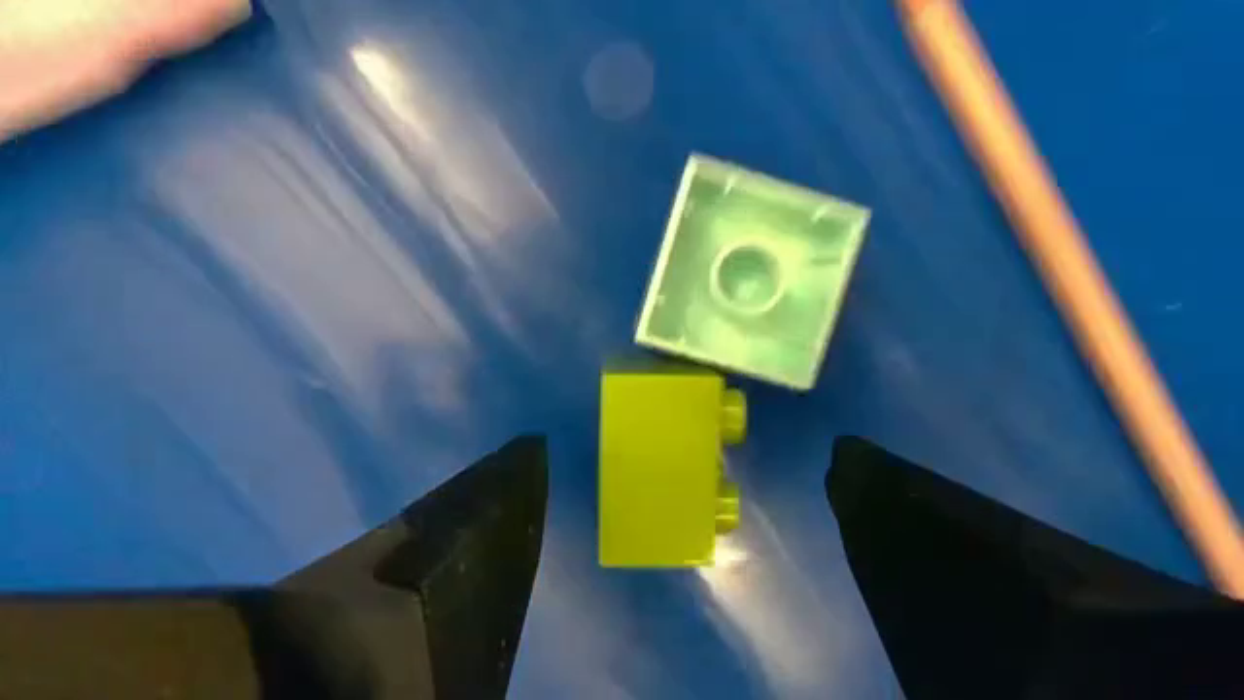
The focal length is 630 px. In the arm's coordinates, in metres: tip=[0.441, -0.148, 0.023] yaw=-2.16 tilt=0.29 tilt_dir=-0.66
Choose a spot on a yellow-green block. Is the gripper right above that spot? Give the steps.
Yellow-green block: at (661, 469)
Going straight down, the gripper lands at: (694, 457)
Error right in the image ≈ -0.006 m
Error up in the image ≈ 0.002 m
Image right, in the arm's axes = (cos(yaw), sin(yaw)) = (cos(-2.16), sin(-2.16)) = (-0.556, -0.831)
Image up, in the arm's axes = (-sin(yaw), cos(yaw)) = (0.831, -0.556)
Move = error right * image right + error up * image up = -0.006 * (-0.556, -0.831) + 0.002 * (0.831, -0.556) = (0.005, 0.004) m
New position = tip + move = (0.441, -0.148) + (0.005, 0.004) = (0.446, -0.144) m
Length of the move = sqrt(0.005^2 + 0.004^2) = 0.006 m
Lined up (within 0.02 m)? 0.006 < 0.02, so yes
